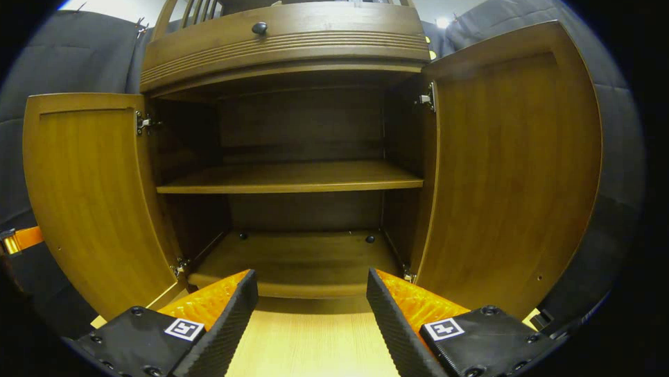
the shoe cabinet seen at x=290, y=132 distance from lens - 0.636 m
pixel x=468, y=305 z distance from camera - 0.217 m
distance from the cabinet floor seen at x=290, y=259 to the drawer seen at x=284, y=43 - 0.580 m
